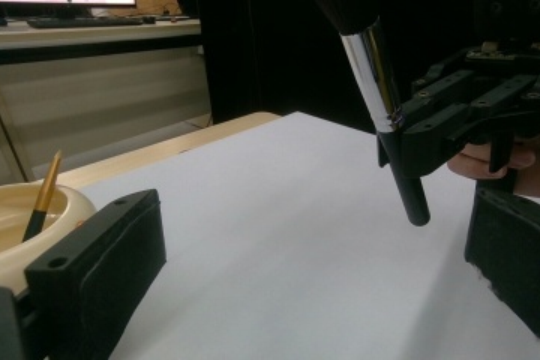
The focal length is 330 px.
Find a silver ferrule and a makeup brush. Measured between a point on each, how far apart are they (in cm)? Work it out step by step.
Silver ferrule: at (365, 47), depth ≈ 11.1 cm
Makeup brush: at (377, 83), depth ≈ 12.0 cm
Difference across the image ≈ 1.2 cm
Depth difference = 12.0 − 11.1 = 0.9 cm
Distance = √(difference across the image² + depth difference²) = √(1.2² + 0.9²) = 1.5 cm
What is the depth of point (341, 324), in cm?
24.3
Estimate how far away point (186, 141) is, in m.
0.576
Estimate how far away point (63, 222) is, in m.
0.183
